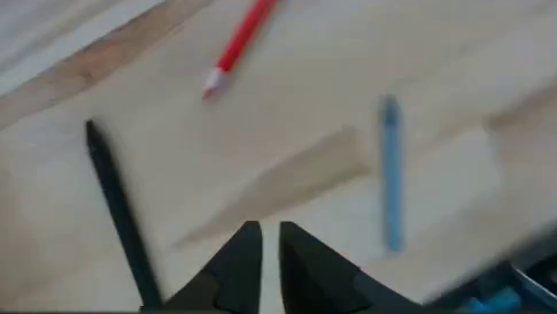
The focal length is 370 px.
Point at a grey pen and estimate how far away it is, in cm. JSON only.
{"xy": [391, 116], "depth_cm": 20.3}
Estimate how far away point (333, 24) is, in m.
0.18
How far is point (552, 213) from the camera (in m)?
0.24
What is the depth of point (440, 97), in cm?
20.5
